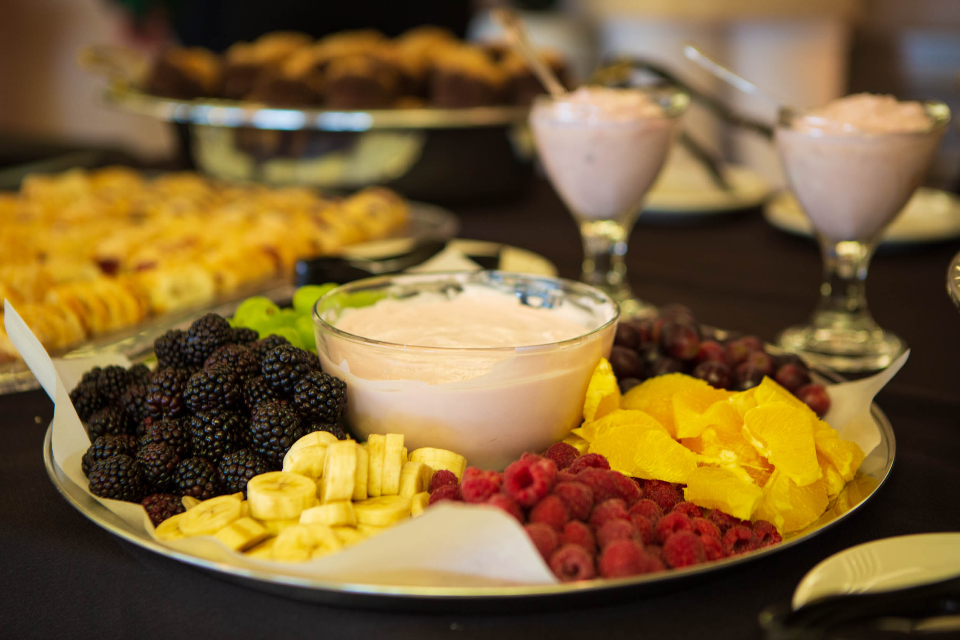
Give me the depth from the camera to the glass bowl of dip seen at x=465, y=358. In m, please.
0.659 m.

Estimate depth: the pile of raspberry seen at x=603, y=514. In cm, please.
58.1 cm.

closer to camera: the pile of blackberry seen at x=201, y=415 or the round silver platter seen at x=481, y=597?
The round silver platter.

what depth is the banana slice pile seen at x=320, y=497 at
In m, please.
0.624 m.

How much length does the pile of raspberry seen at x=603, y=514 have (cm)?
15.7 cm.

